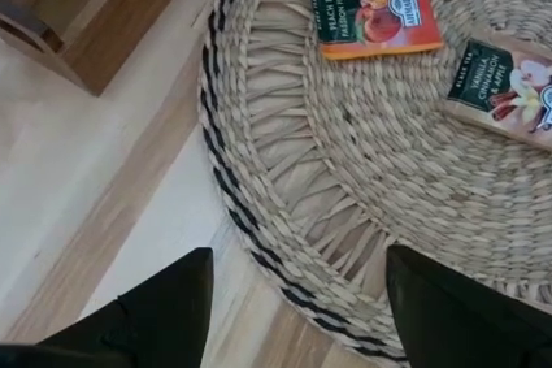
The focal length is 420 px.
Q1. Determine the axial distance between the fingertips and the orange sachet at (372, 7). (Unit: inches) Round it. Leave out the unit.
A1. 8

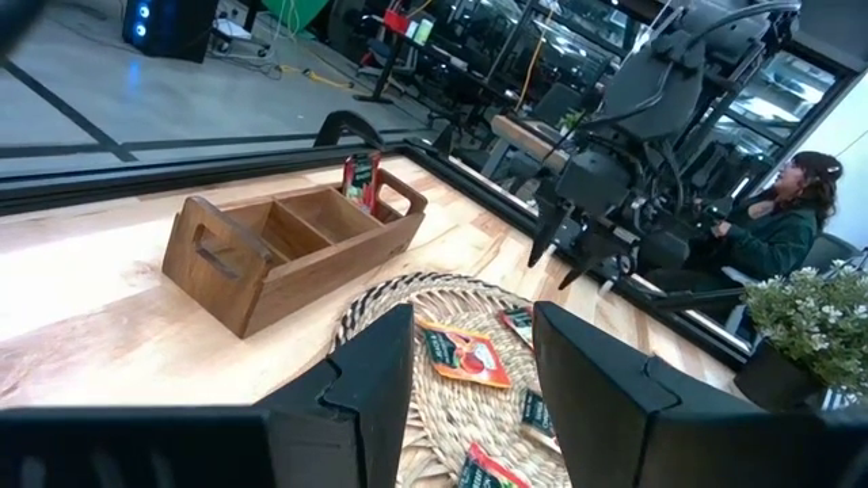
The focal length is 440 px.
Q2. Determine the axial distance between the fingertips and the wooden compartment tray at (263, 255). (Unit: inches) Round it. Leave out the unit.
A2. 6

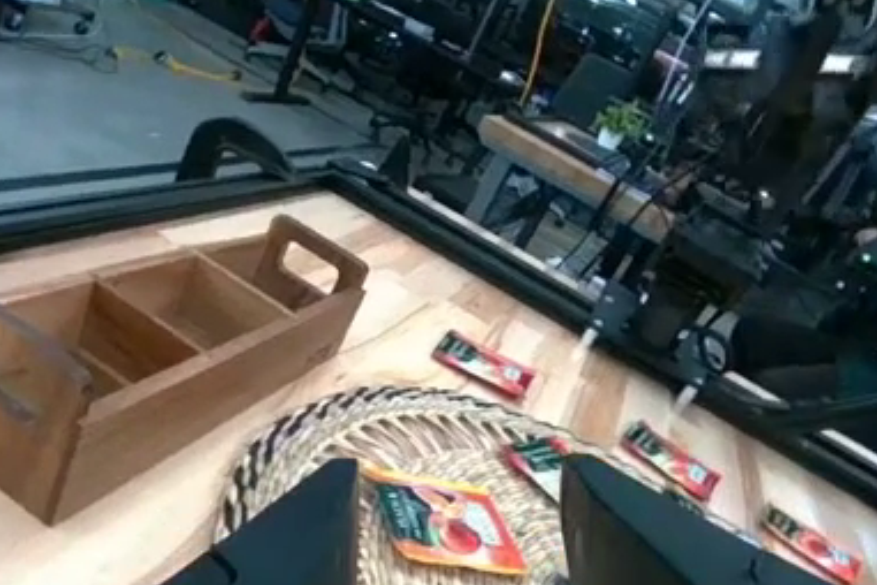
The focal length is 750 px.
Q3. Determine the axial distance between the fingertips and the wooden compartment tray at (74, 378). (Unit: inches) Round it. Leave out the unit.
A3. 6

